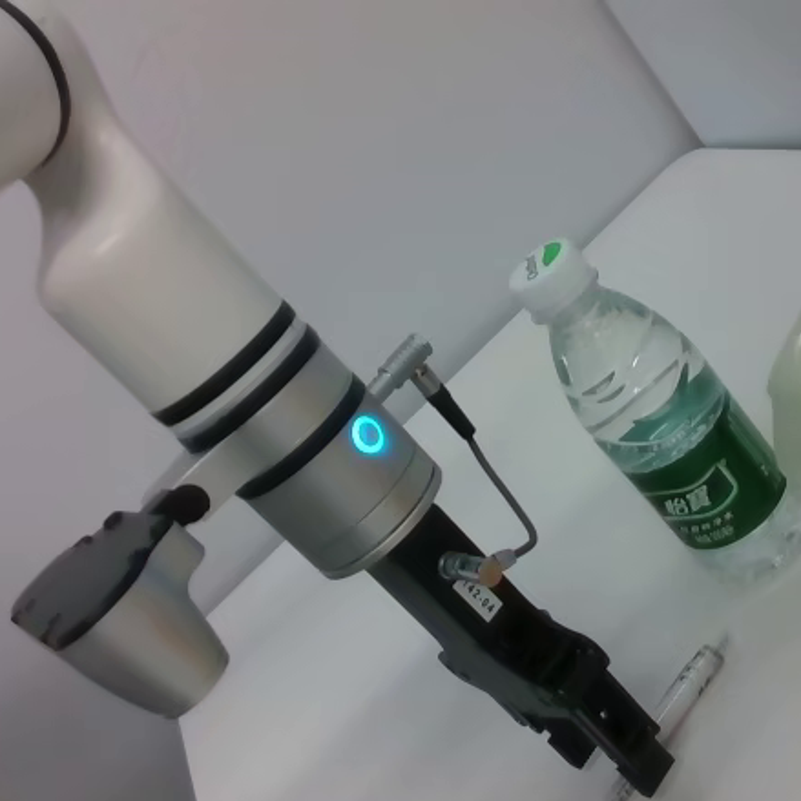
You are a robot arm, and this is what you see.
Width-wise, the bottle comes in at 5.9 cm.
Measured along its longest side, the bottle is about 18.0 cm.
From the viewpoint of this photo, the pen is 47.1 cm away.
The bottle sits 45.9 cm from the camera.
